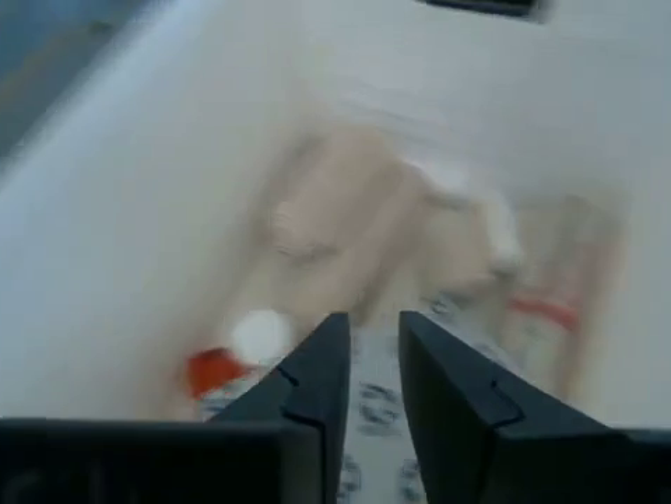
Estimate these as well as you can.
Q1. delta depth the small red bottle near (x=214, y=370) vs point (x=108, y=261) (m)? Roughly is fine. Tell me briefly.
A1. Close to 0.08 m.

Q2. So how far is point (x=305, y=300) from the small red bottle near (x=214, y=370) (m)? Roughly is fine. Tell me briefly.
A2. About 0.09 m, straight-line.

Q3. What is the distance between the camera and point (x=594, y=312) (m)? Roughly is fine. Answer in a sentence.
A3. It's 0.36 m away.

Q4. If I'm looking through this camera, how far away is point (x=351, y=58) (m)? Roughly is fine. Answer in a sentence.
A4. That's 0.35 m.

